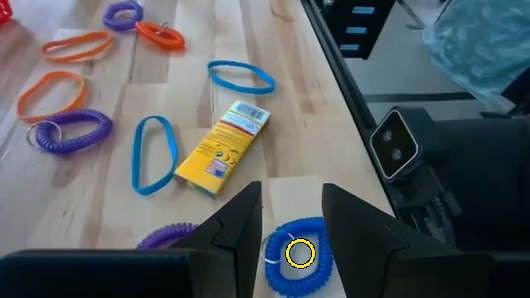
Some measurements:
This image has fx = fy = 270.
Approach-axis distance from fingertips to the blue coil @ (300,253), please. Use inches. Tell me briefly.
About 2.0 inches along the axis.
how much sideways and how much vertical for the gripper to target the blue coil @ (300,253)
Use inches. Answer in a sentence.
Slide 0.5 inches right and 2.9 inches down.
